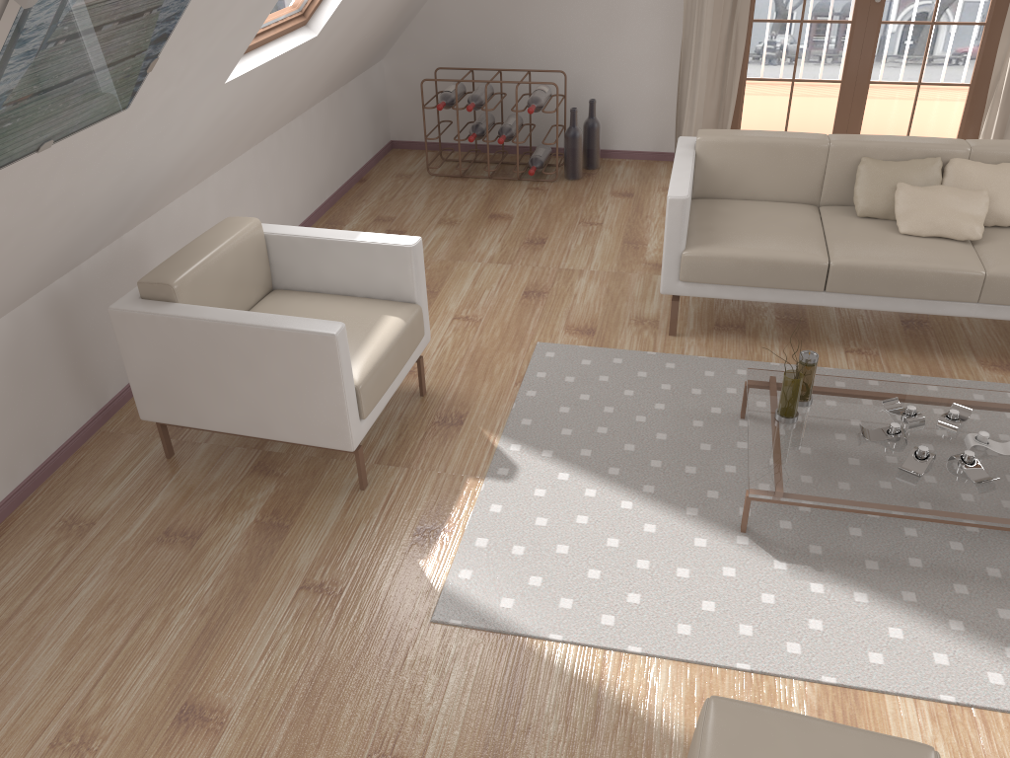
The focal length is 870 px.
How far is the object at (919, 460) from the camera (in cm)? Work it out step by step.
Edge pixels: (928, 445), (910, 473)
True size: about 10.2 cm
Size in pixels = sqrt((928 - 910)^2 + (473 - 445)^2) = 33 px
Distance = focal length * true size / size in pixels = 870 * 10.2 / 33 = 268.9 cm
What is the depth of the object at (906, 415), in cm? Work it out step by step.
Edge pixels: (890, 398), (920, 426)
True size: about 13.6 cm
Size in pixels = sqrt((920 - 890)^2 + (426 - 398)^2) = 41 px
Distance = focal length * true size / size in pixels = 870 * 13.6 / 41 = 288.6 cm
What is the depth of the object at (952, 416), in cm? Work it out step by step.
Edge pixels: (965, 405), (945, 427)
True size: about 9.9 cm
Size in pixels = sqrt((965 - 945)^2 + (427 - 405)^2) = 30 px
Distance = focal length * true size / size in pixels = 870 * 9.9 / 30 = 287.1 cm
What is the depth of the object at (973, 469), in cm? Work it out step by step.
Edge pixels: (948, 459), (1000, 478)
True size: about 16.8 cm
Size in pixels = sqrt((1000 - 948)^2 + (478 - 459)^2) = 55 px
Distance = focal length * true size / size in pixels = 870 * 16.8 / 55 = 265.7 cm
